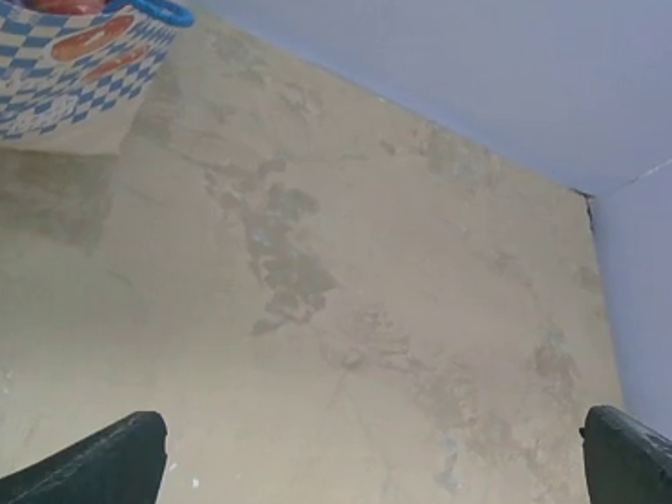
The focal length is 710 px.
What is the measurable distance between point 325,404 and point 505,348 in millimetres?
281

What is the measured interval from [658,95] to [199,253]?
2.101 feet

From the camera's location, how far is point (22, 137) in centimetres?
48.3

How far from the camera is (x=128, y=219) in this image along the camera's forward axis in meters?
0.607

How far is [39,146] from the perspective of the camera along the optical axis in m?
0.522

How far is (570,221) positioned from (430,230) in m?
0.315

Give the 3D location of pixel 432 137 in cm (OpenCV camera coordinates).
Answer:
(12.4, -14.5, 90.4)

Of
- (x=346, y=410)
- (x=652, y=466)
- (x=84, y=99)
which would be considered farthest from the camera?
(x=346, y=410)

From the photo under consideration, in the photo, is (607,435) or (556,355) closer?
(607,435)

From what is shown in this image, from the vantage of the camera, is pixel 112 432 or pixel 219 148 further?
pixel 219 148

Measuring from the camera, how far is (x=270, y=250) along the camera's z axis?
26.78 inches

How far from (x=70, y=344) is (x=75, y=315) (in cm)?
2.3

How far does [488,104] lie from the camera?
91.8 centimetres

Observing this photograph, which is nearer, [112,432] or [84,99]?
[112,432]

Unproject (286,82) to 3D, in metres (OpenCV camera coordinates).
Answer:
(-0.051, -0.181, 0.785)

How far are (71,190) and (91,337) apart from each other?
4.81 inches

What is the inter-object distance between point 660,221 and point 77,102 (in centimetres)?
84.5

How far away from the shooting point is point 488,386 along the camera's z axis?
30.91 inches

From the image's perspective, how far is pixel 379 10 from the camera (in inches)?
30.66

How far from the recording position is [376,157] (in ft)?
2.707

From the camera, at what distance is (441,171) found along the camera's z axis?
0.887 m

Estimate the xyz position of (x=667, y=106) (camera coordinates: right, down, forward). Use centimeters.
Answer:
(44.6, -19.7, 92.5)

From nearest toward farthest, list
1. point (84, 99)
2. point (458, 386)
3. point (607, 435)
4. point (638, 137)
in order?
point (607, 435)
point (84, 99)
point (458, 386)
point (638, 137)
